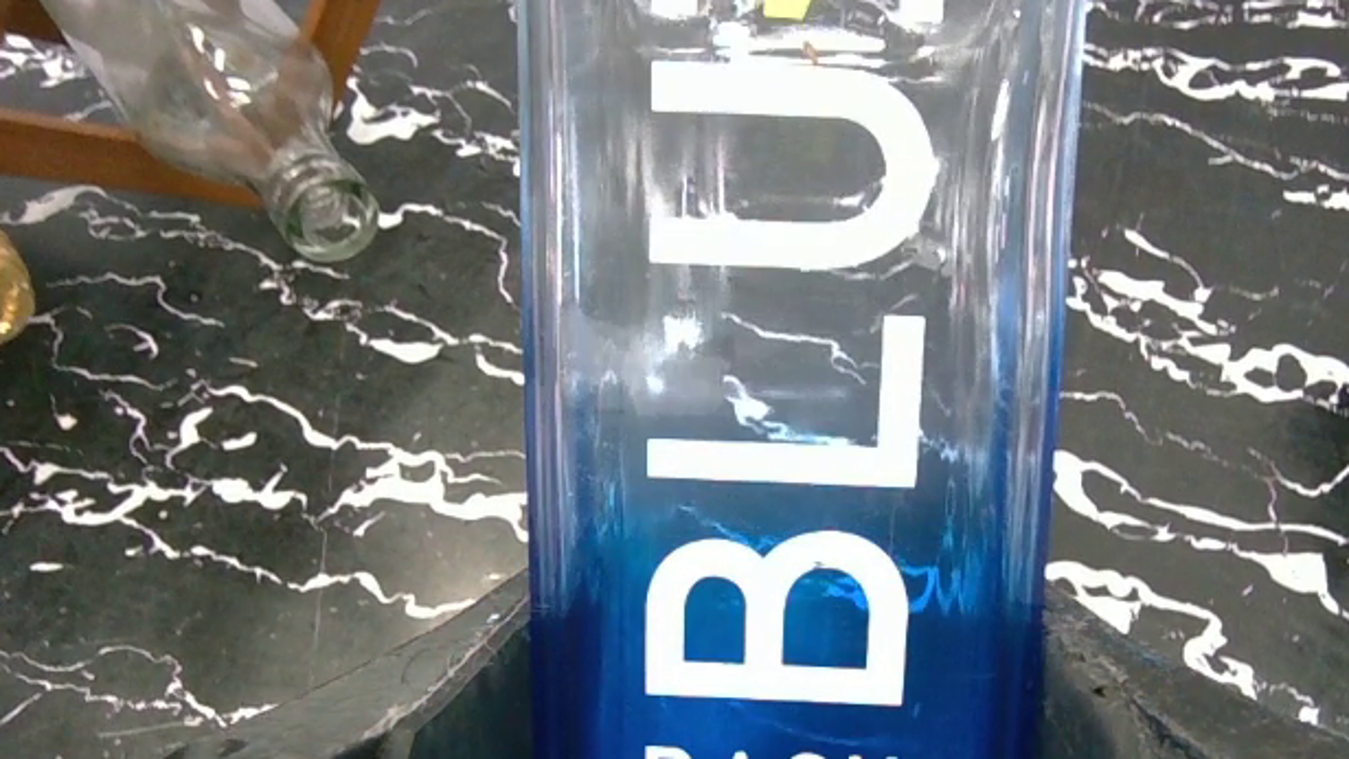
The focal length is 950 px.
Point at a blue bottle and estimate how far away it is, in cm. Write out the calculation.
Pixel: (801, 84)
Edge pixels: (529, 456), (1047, 456)
Size in pixels = 1047 - 529 = 518 px
Actual size: about 5.6 cm
Depth = focal length * actual size / size in pixels = 950 * 5.6 / 518 = 10.3 cm
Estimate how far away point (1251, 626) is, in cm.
28.3
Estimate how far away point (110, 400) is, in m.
0.341
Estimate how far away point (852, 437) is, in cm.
9.9
